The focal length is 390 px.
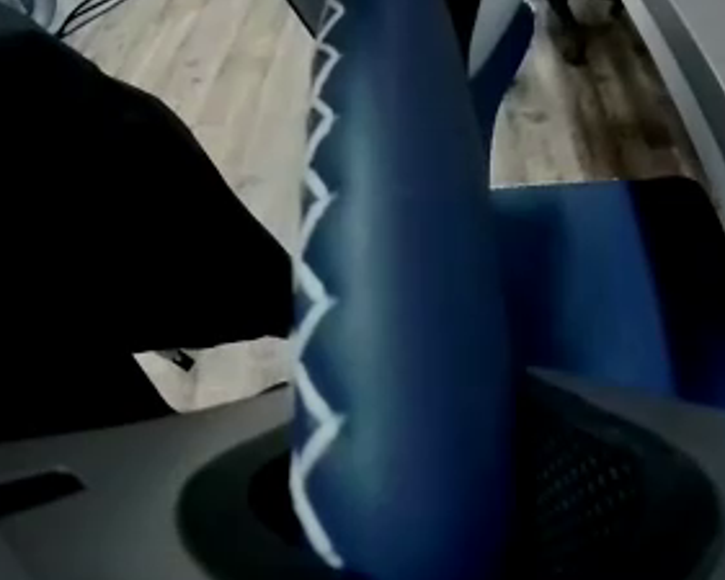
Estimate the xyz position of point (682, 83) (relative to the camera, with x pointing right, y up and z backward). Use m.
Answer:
(0.199, 0.120, -0.165)

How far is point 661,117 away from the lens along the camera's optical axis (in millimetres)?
852

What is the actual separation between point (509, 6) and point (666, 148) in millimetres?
1122

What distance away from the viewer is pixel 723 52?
0.13 meters

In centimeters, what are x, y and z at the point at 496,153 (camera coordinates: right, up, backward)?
(34.7, 35.1, -92.6)

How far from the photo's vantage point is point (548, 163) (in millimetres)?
893

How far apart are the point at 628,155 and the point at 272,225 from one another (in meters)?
0.98

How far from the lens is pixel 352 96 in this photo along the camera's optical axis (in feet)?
0.22

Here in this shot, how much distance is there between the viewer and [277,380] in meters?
0.91

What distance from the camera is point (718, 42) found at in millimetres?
134

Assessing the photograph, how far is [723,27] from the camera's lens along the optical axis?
136mm

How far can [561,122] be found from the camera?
0.91 meters

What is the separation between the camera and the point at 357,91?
0.222 ft

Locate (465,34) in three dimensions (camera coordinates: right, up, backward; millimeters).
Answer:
(34, 89, -113)
